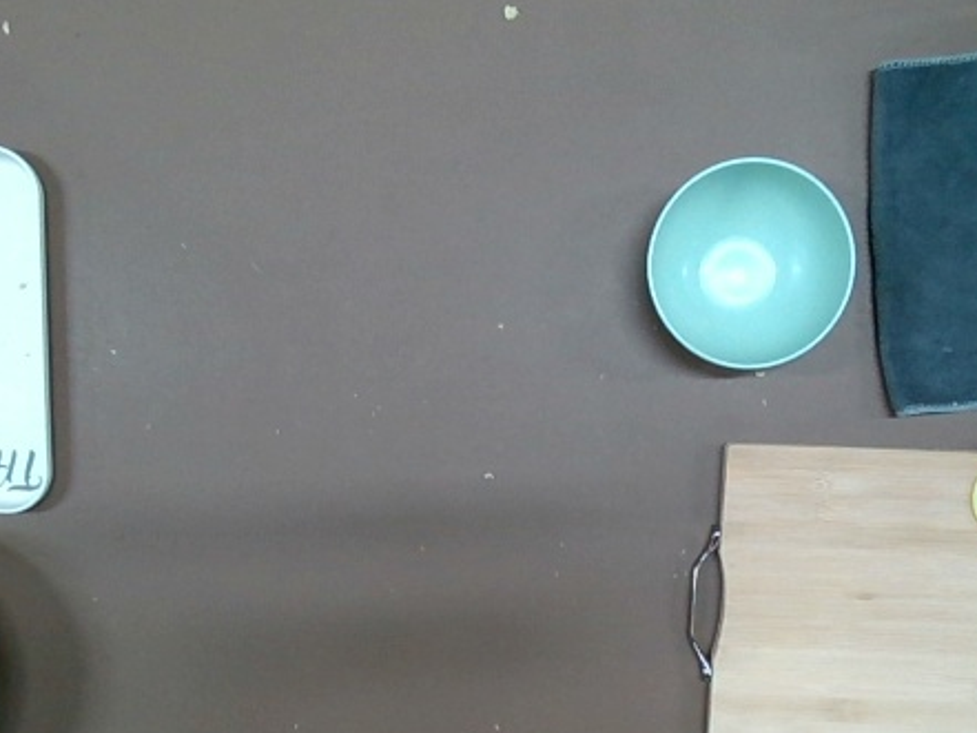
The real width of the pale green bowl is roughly 13.2 centimetres.
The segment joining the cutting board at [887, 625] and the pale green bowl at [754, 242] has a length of 29.0 centimetres.
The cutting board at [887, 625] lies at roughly 62.2 centimetres from the camera.
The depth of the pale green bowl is 58.4 centimetres.
